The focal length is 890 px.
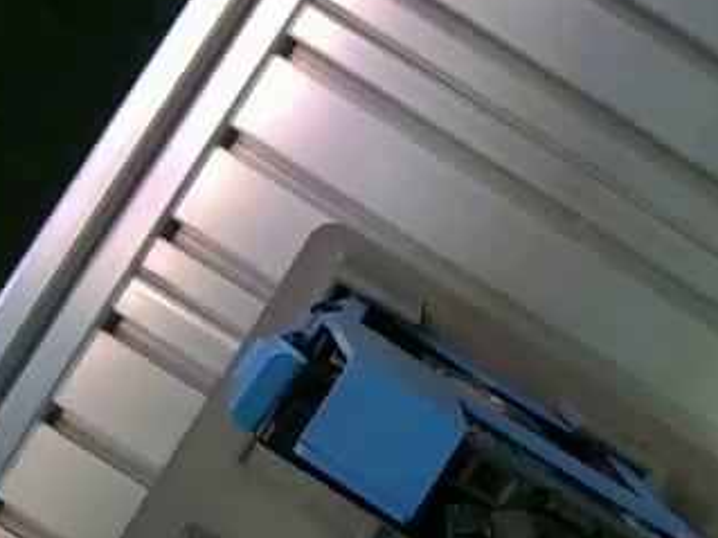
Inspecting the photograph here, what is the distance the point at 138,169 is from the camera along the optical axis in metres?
0.338

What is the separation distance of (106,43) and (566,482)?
1.079m

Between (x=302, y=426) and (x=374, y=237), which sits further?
(x=374, y=237)

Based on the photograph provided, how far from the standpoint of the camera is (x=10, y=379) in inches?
13.61

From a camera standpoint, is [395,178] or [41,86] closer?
[395,178]

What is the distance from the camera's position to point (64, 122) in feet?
3.796

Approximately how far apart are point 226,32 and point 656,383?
0.206 m

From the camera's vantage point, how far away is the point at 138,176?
340 millimetres

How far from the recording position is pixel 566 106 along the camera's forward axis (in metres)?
0.322

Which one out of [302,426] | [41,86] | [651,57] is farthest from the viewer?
[41,86]

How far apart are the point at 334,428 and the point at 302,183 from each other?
17.3cm

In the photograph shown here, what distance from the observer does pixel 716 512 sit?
0.320m

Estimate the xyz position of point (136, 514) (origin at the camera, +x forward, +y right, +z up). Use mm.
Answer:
(331, -78, -86)

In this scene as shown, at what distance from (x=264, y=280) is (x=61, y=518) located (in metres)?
0.113

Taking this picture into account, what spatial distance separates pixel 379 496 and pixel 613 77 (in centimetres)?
20.8

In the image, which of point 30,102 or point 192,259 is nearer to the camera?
point 192,259

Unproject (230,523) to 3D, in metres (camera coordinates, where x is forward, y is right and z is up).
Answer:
(0.326, -0.044, -0.089)

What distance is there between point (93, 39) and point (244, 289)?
3.031 feet

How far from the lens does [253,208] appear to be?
1.084 feet

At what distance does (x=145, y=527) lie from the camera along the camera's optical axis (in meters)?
0.329

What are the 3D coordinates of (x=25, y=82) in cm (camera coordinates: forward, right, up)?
(116.0, -42.5, 24.1)

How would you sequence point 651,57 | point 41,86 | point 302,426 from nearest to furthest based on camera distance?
point 302,426 < point 651,57 < point 41,86

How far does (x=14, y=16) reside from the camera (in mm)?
1160
